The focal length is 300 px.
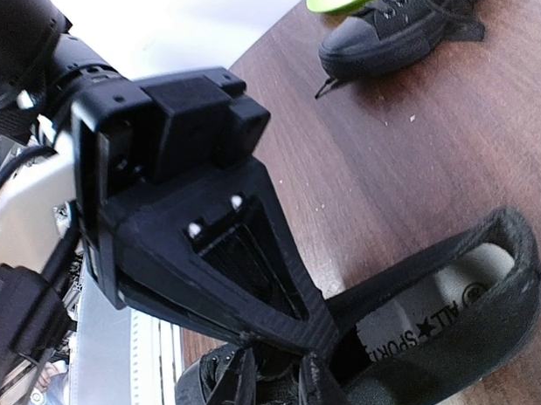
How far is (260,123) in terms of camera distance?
0.350ft

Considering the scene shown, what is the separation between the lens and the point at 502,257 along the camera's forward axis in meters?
0.101

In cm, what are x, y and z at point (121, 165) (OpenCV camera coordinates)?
(-4.4, -1.1, 7.9)

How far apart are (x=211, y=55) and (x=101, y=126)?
539 millimetres

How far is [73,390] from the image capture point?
487mm

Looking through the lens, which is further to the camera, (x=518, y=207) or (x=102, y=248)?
(x=518, y=207)

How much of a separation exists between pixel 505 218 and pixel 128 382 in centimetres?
43.1

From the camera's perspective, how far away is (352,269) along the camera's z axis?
18.2 centimetres

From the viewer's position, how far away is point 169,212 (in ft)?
0.277

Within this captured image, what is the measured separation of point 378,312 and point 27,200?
15.4 cm

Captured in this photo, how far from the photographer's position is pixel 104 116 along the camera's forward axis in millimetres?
64

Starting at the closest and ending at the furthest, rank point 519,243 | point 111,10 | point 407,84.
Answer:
point 519,243, point 407,84, point 111,10

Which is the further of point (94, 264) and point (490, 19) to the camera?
point (490, 19)

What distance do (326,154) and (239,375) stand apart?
196mm

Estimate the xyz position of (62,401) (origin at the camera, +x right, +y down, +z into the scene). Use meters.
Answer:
(-0.566, 0.540, 0.539)

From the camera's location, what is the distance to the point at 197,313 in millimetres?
91

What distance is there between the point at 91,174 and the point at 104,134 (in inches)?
0.73

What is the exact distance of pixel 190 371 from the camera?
186 millimetres

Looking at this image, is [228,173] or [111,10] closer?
[228,173]

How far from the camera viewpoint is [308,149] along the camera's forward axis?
25.8 centimetres

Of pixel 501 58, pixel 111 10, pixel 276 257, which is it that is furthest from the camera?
pixel 111 10

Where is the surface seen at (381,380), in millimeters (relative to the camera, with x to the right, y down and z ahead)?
(42, 67, 92)

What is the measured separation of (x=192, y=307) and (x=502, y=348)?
110 mm
